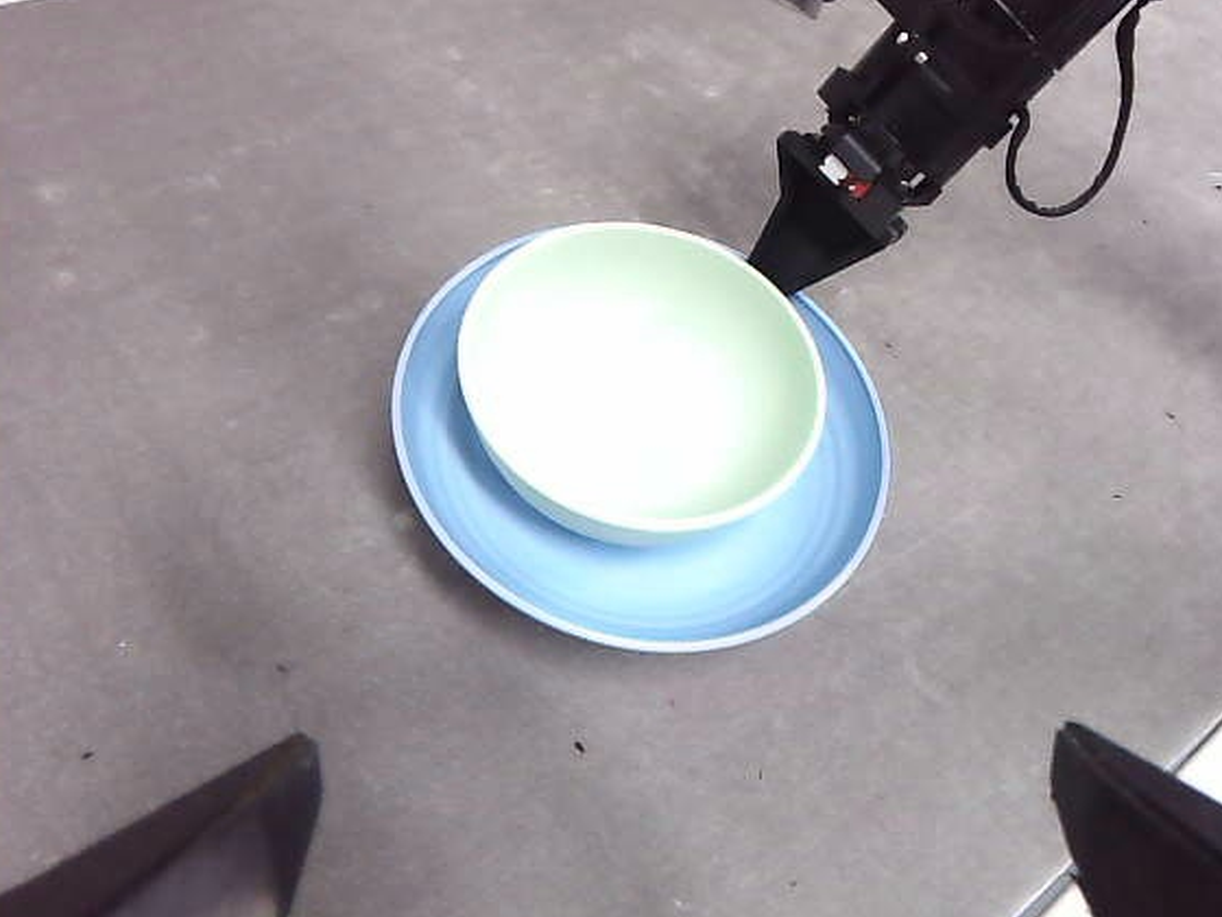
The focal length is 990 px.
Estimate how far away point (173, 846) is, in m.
0.09
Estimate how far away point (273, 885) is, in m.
0.11
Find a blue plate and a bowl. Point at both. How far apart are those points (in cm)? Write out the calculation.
Blue plate: at (734, 584), depth ~ 43.2 cm
Bowl: at (642, 376), depth ~ 46.2 cm
Offset in the image plane ~ 10.4 cm
Depth offset = 46.2 - 43.2 = 3.0 cm
Straight-line distance = sqrt(offset in the image plane**2 + depth offset**2) = sqrt(10.4**2 + 3.0**2) = 10.8 cm
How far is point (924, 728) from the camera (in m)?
0.43
